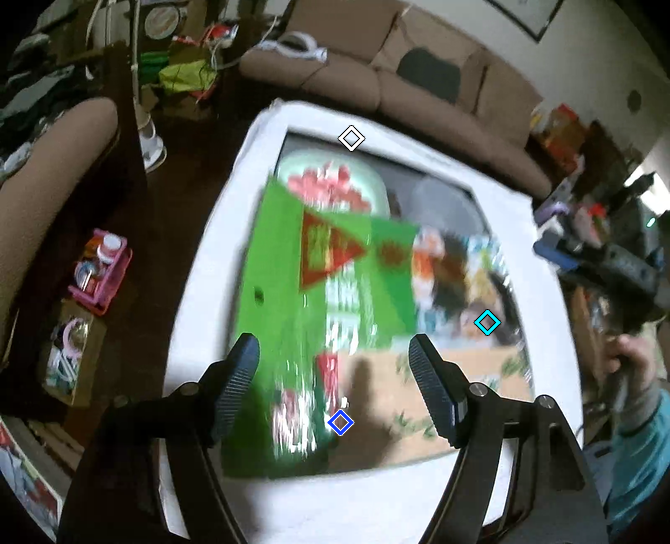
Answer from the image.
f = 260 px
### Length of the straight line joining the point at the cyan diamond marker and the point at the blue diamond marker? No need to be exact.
0.17 m

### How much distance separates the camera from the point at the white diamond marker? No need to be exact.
0.51 m

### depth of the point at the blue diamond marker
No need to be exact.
0.14 m

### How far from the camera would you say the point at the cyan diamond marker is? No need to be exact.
0.22 m

